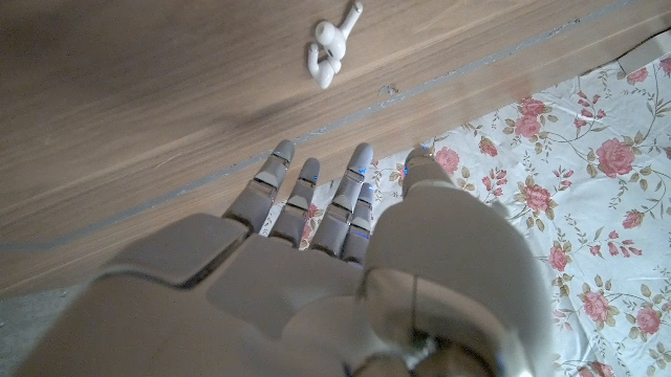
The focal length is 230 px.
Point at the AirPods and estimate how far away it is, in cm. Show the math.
Pixel: (330, 51)
Opposite edges: (314, 35), (346, 47)
Span in pixels = sqrt((346 - 314)**2 + (47 - 35)**2) = 34 px
Physical span ~ 2.3 cm
Depth = focal length * physical span / span in pixels = 230 * 2.3 / 34 = 15.6 cm
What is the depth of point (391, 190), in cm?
55.3
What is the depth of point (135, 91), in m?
0.14
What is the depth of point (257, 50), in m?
0.15
